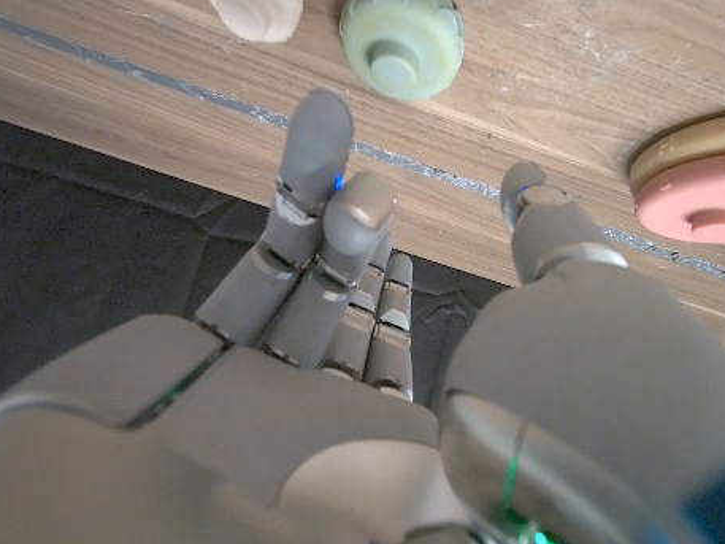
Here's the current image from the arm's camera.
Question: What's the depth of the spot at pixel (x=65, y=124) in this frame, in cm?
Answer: 45.4 cm.

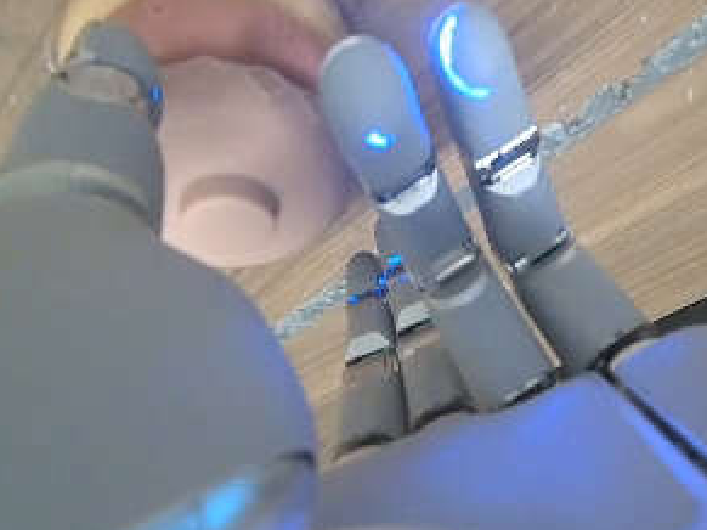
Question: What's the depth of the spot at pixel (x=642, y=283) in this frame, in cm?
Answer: 35.9 cm.

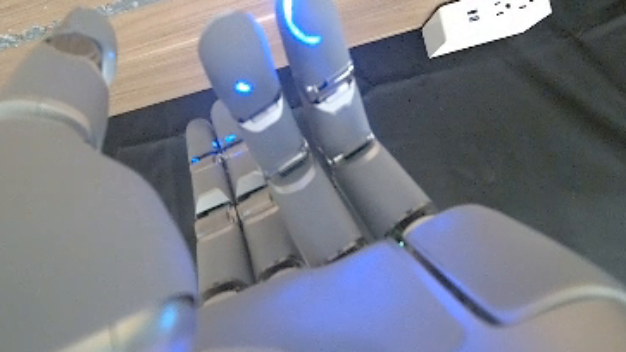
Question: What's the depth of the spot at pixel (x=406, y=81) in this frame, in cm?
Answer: 59.4 cm.

